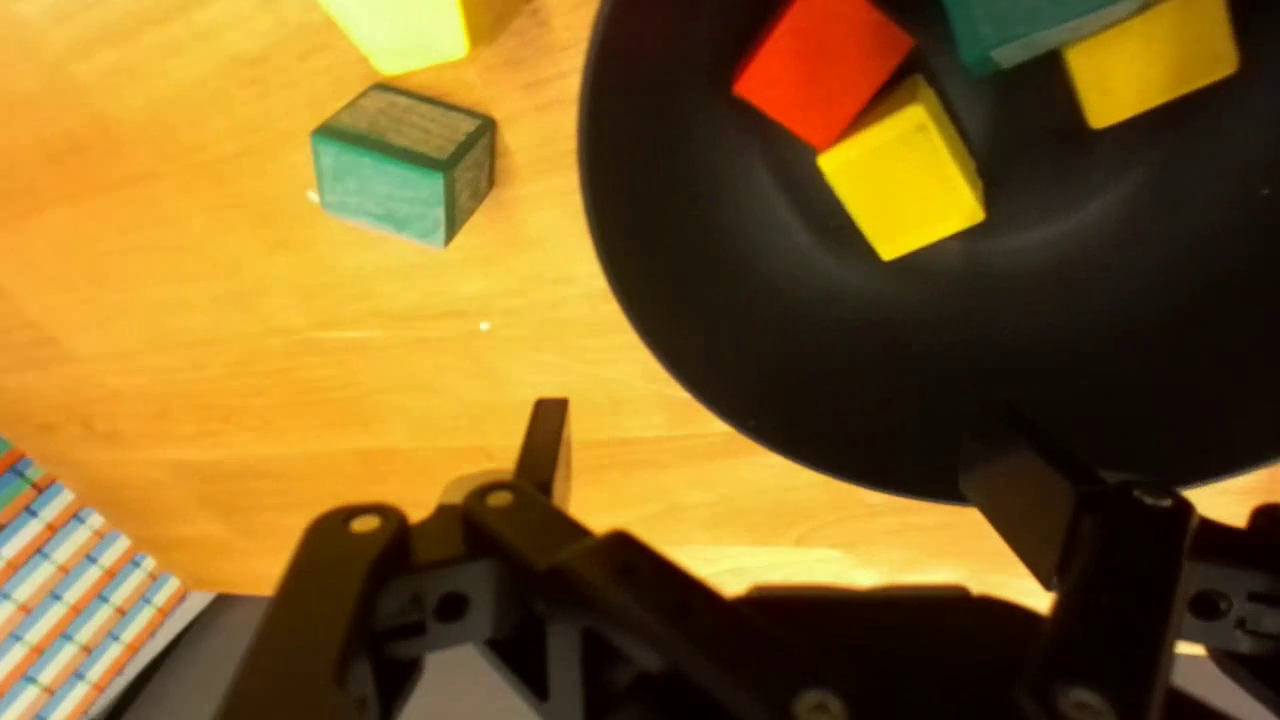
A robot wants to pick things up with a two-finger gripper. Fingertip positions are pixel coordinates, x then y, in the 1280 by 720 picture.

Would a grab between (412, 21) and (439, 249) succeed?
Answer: Yes

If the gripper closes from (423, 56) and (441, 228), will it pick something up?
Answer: Yes

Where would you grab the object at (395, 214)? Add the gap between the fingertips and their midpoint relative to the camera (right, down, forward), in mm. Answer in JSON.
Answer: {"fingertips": [[349, 50], [491, 231]], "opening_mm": 66, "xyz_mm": [-68, -68, 228]}

